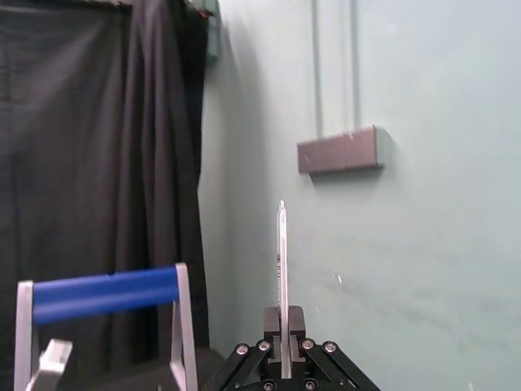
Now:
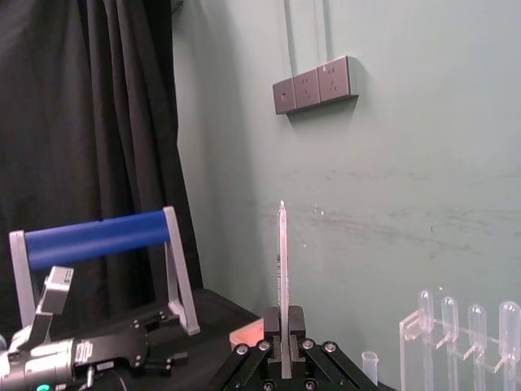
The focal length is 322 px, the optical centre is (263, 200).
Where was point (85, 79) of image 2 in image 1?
[117, 124]
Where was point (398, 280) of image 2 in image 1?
[420, 367]
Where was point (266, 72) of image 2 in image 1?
[292, 131]
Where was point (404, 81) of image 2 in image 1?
[433, 157]
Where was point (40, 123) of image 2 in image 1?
[69, 162]
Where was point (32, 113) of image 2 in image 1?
[64, 152]
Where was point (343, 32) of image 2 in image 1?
[371, 103]
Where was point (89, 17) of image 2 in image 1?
[129, 69]
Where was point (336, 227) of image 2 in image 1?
[354, 297]
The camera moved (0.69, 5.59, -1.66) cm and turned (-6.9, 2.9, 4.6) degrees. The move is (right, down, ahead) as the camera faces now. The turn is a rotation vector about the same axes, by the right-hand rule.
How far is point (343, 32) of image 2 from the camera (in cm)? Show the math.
Match in image 1: (371, 103)
Lens distortion: small
Corrected for the turn = (371, 103) rotated by (6.9, -2.9, -4.6) degrees = (348, 53)
Parallax in y = 53 − 32 = 21 px
Pixels from centre = 53 − 200 = -147 px
Depth = (focal length × move down − pixels from centre × move ahead) / parallax = (322 × 5.59 − (-147) × (-1.66)) / 21 = (1799.98 − 244.02) / 21 = 1555.96 / 21 = 74.1 cm
